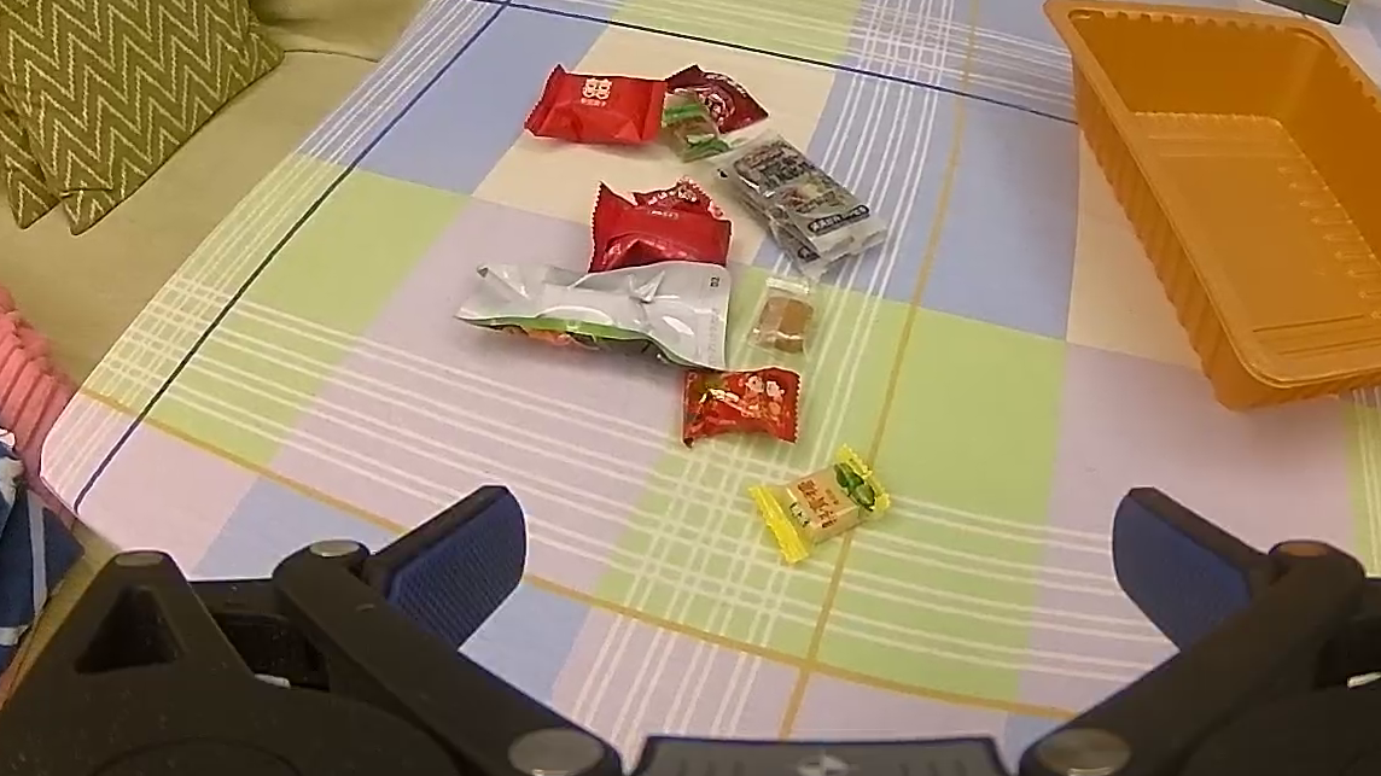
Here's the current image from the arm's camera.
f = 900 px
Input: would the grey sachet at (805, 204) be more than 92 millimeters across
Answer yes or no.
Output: no
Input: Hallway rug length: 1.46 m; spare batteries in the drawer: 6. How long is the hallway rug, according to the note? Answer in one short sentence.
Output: The hallway rug is 1.46 m long.
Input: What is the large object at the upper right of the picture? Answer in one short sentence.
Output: It is an empty orange plastic tray.
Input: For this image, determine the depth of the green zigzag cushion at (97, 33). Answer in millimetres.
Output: 757 millimeters
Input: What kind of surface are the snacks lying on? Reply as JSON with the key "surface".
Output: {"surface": "a table covered with a pastel plaid cloth"}
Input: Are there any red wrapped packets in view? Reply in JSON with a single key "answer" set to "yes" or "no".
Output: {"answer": "yes"}
